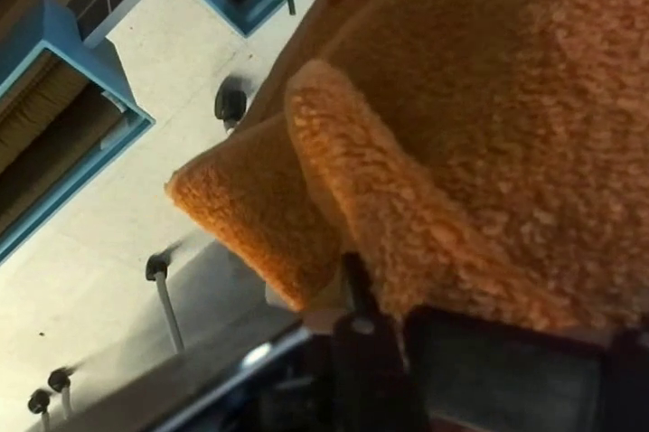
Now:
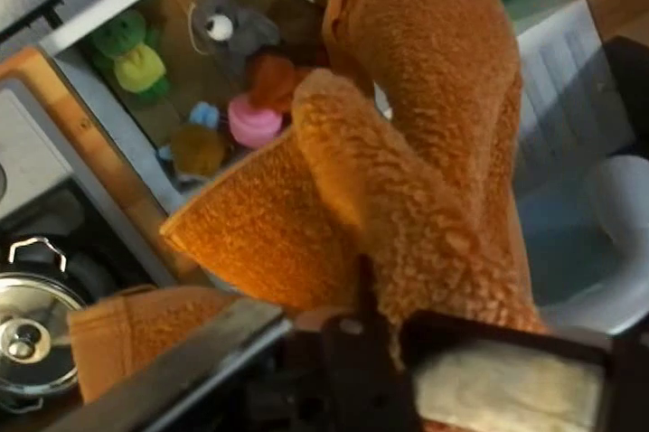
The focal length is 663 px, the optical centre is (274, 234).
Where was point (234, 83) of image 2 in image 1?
out of view
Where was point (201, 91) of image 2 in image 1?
out of view
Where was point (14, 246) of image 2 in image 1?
out of view
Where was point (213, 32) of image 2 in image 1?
out of view
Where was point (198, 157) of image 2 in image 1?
out of view
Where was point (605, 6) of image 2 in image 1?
out of view
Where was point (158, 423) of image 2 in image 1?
on the gripper
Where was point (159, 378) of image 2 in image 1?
on the gripper
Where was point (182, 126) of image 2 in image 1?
out of view
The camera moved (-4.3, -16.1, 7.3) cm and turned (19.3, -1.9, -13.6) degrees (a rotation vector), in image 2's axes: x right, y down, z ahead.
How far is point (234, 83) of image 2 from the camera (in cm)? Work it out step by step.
Same point in image 1: out of view, so can't triangulate
Depth by eye ≈ 50.9 cm
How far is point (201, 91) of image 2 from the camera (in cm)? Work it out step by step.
Same point in image 1: out of view, so can't triangulate
Depth by eye ≈ 51.8 cm
